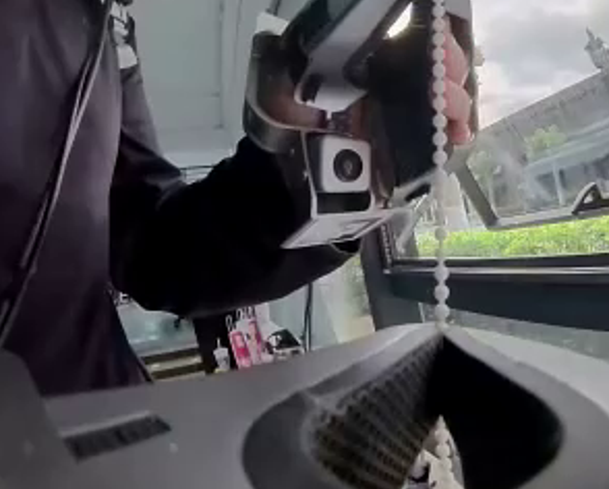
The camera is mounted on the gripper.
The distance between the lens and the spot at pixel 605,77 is 334 mm.
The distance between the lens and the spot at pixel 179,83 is 3182 mm.
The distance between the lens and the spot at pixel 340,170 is 162 mm.
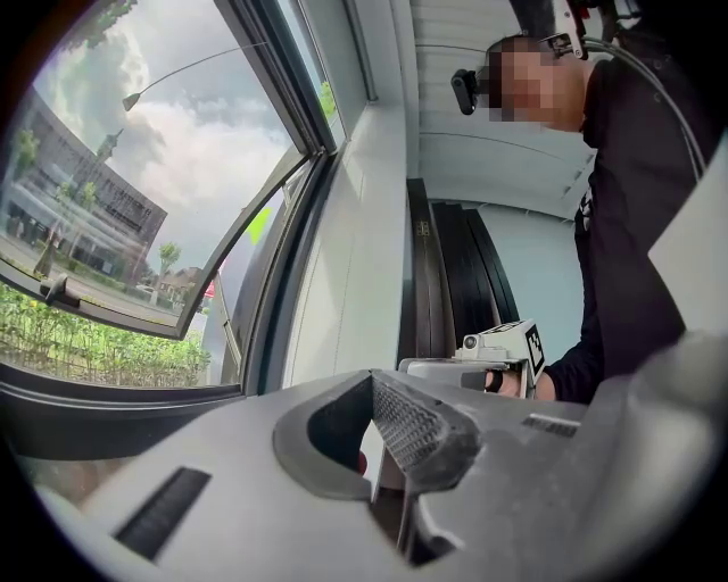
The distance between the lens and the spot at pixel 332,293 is 386 mm.
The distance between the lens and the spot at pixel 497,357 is 162 mm.
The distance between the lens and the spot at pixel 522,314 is 1157 mm.
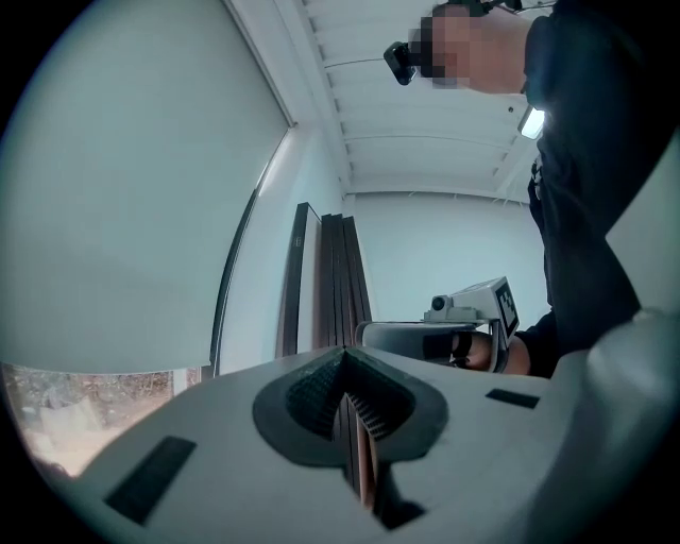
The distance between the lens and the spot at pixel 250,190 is 785 mm.
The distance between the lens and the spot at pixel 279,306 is 664 mm.
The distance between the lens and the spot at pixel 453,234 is 1562 mm.
